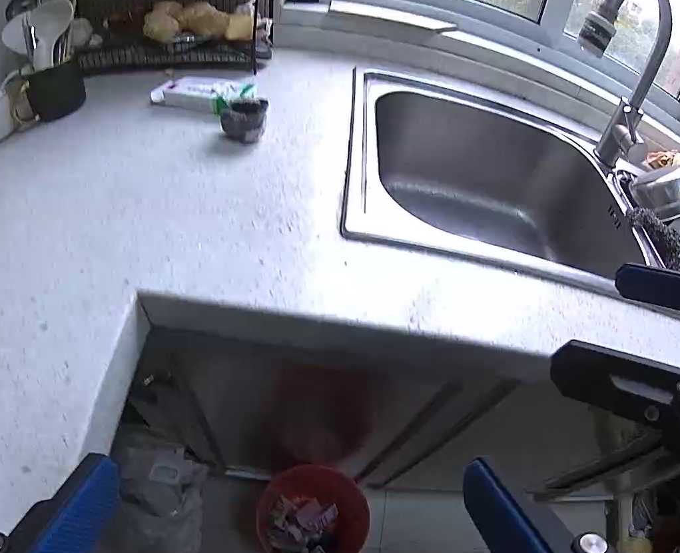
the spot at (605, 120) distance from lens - 69.5 cm
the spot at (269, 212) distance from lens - 37.3 cm
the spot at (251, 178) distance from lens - 40.3 cm
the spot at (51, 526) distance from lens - 6.1 cm
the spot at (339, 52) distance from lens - 67.6 cm
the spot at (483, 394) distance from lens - 45.1 cm
